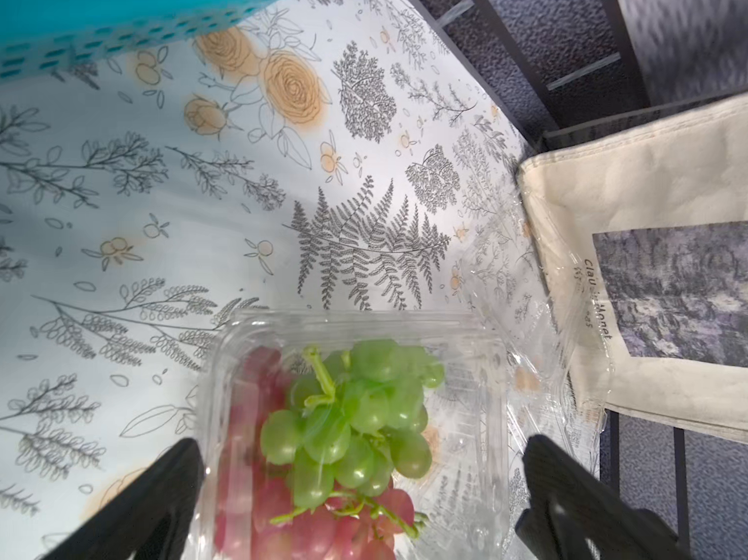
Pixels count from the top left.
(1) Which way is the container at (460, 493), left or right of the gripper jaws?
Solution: right
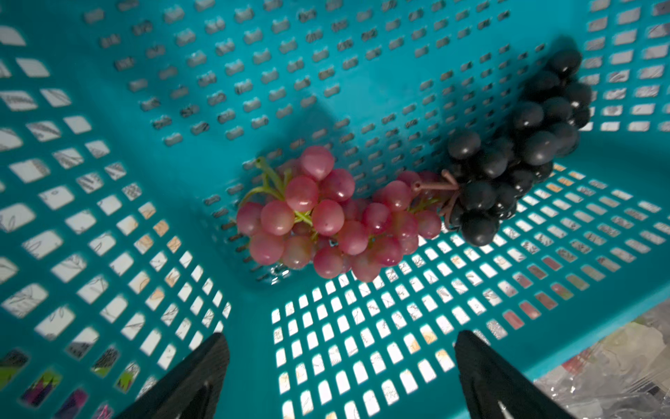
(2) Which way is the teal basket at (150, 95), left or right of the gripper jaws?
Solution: left
